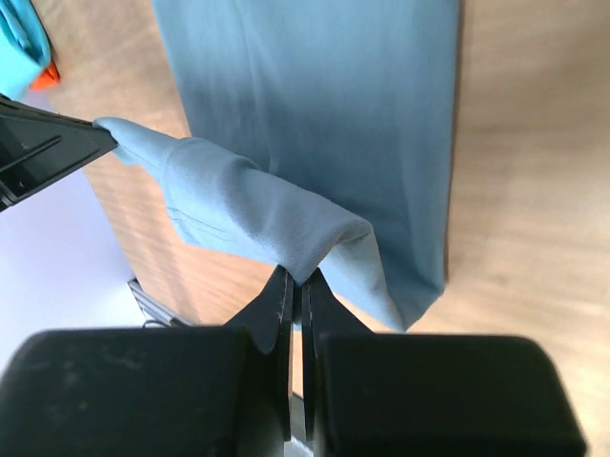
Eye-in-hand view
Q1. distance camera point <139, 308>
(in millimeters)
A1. 882 mm from the camera.

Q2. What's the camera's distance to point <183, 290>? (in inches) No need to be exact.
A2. Its depth is about 23 in.

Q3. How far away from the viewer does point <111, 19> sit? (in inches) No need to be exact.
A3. Roughly 14 in.

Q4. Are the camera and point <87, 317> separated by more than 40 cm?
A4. Yes.

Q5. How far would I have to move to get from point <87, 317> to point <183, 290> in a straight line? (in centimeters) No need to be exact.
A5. Around 36 cm, point to point.

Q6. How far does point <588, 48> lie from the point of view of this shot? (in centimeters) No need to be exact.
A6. Approximately 13 cm.

